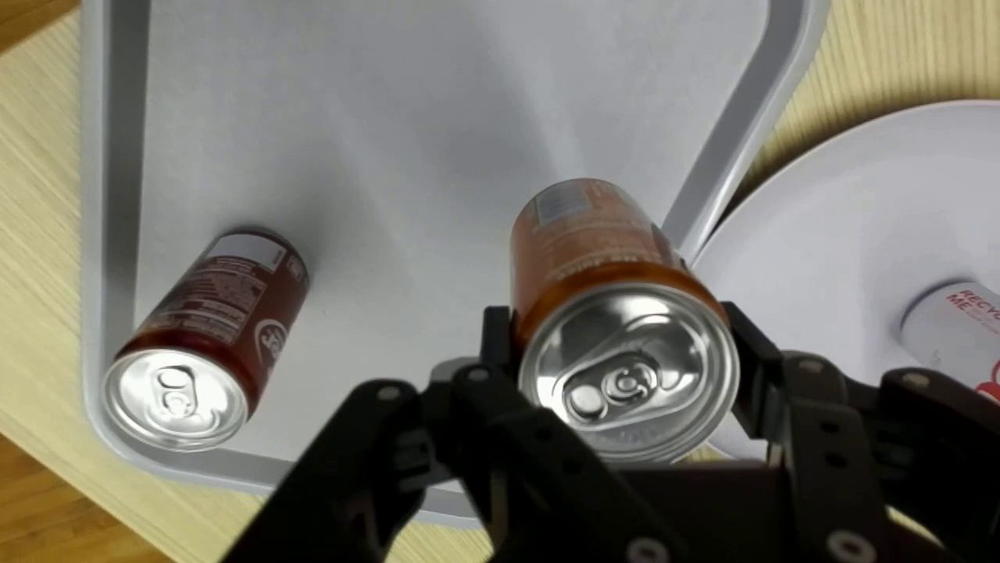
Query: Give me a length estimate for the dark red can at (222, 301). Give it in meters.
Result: around 0.113 m
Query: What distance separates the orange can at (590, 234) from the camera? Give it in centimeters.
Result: around 16.1 cm
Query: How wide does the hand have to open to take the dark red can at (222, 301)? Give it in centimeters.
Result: around 5.7 cm
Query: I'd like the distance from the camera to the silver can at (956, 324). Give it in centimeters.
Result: around 32.3 cm
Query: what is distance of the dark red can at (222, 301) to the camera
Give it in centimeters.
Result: around 24.3 cm
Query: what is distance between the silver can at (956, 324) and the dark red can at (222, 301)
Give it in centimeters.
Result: around 38.5 cm
